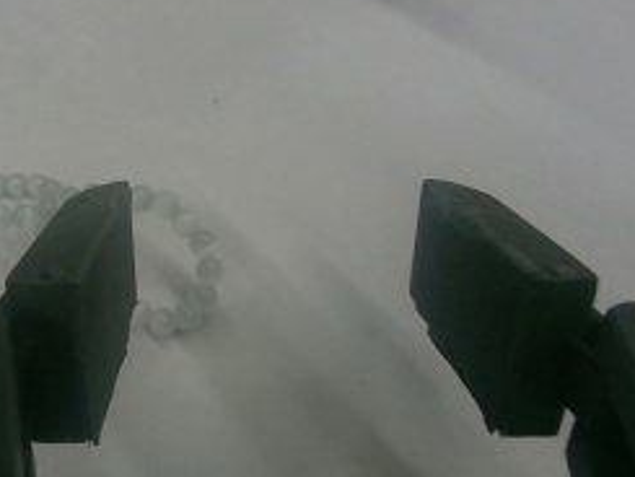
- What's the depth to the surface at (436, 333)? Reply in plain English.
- From where the picture was taken, the surface at (436, 333) is about 0.098m away.
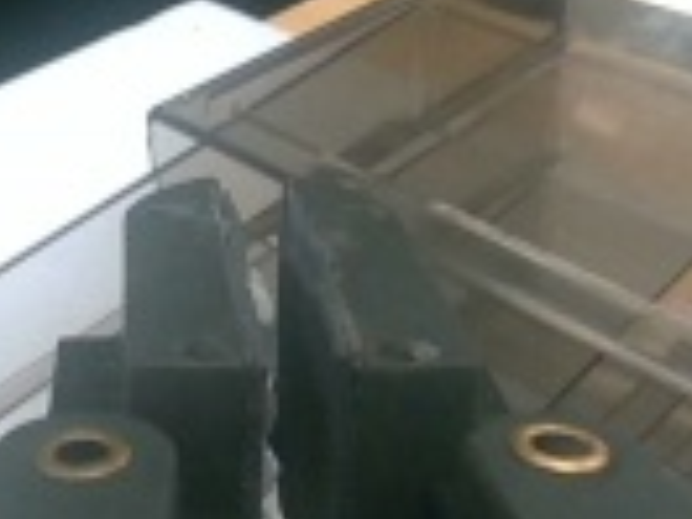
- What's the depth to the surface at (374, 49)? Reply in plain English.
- From where the picture was taken, the surface at (374, 49) is about 0.230m away.
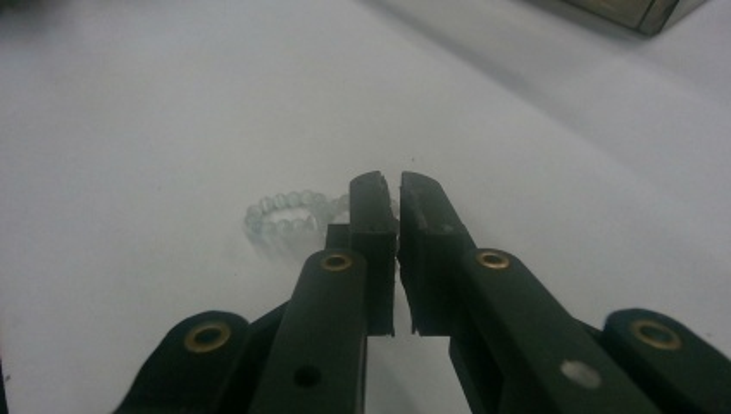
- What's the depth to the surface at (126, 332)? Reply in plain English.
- From where the picture was taken, the surface at (126, 332) is about 0.128m away.
